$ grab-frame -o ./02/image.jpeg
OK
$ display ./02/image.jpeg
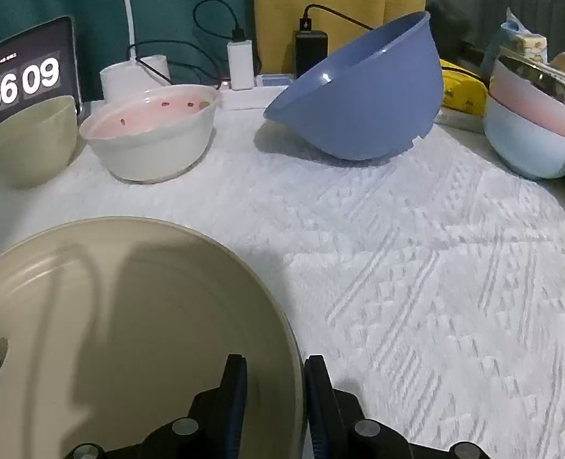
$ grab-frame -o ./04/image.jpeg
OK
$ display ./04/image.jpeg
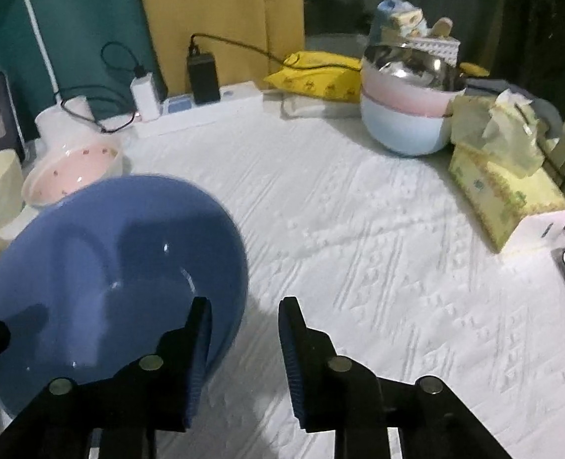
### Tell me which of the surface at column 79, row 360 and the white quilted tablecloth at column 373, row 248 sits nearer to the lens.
The surface at column 79, row 360

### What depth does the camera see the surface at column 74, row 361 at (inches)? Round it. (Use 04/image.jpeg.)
Around 6 inches

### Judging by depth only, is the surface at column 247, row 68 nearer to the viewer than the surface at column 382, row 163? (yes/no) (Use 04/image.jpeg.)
No

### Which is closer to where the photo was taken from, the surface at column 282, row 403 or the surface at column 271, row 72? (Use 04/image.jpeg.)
The surface at column 282, row 403

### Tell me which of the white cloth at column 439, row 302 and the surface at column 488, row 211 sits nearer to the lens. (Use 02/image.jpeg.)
The white cloth at column 439, row 302

